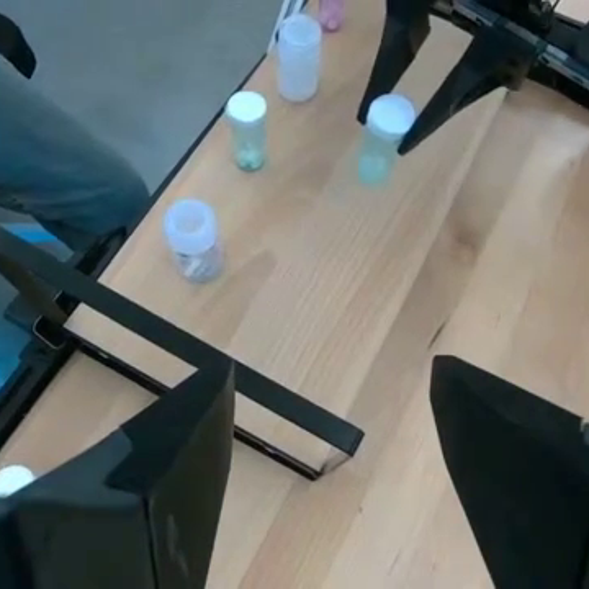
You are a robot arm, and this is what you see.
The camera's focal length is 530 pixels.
The left/right displacement of the white-topped medicine bottle at column 192, row 238 relative to the tool tip is 7 cm to the left.
The along-axis distance from the fingertips to the white-topped medicine bottle at column 192, row 238 works out to 22 cm.
